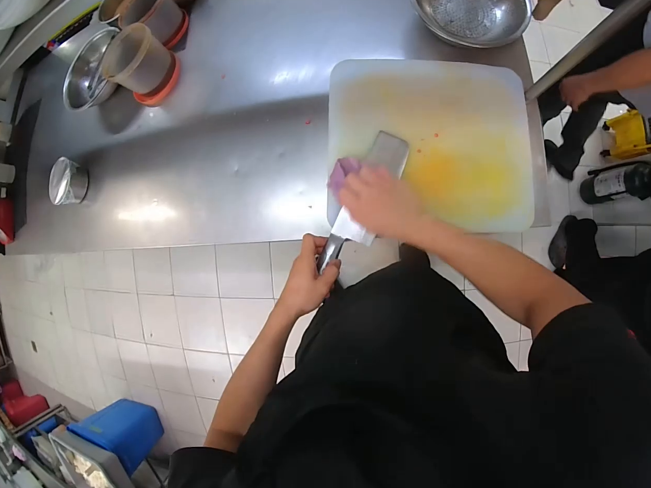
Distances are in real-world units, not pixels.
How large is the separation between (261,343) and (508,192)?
0.506m

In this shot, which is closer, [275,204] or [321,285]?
[321,285]

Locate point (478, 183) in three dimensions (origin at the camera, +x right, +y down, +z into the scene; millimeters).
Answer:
(275, -110, 528)

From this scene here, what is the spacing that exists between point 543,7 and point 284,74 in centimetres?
57.9

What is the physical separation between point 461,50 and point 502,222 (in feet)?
1.189

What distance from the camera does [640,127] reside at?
2.927ft

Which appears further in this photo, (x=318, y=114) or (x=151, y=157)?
(x=151, y=157)

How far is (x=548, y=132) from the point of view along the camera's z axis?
4.060 feet

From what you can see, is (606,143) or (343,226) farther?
(606,143)

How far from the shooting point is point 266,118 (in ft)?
2.020

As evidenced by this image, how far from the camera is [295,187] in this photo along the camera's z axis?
24.26 inches

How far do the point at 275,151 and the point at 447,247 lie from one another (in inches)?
15.07

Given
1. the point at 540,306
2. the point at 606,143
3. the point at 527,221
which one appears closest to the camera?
the point at 540,306

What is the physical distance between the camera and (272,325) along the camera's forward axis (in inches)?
19.21

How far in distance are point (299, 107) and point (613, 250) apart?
1.253 metres

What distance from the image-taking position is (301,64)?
1.981ft

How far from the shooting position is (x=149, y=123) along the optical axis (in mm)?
662

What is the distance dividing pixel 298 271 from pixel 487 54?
56.1 centimetres

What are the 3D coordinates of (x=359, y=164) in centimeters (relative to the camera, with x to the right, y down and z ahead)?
(5.6, -13.8, 54.5)

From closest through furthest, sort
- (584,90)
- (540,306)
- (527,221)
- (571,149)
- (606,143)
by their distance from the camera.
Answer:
1. (540,306)
2. (527,221)
3. (584,90)
4. (571,149)
5. (606,143)

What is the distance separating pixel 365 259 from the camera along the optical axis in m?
1.372

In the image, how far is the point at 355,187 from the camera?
1.621ft

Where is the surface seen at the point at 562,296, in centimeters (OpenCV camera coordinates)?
(26.5, 6.4, 28.9)
